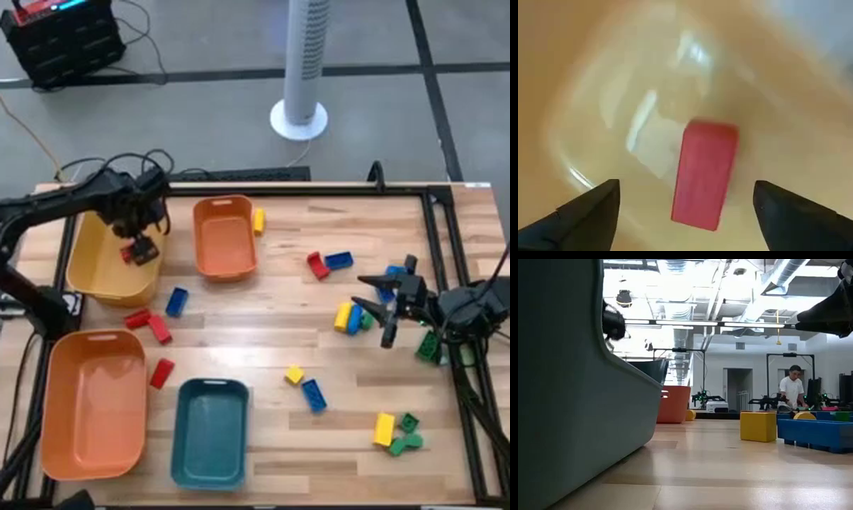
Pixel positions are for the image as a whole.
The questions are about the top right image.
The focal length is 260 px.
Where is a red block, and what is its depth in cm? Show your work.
Position in the image: (702, 174)
Opposite edges: (677, 170), (730, 178)
Apparent size = sqrt((730 - 677)^2 + (178 - 170)^2) = 54 px
Actual size: about 3.1 cm
Depth = focal length * actual size / apparent size = 260 * 3.1 / 54 = 14.9 cm
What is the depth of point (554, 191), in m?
0.195
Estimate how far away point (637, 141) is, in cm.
19.2
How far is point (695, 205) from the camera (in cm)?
15.6
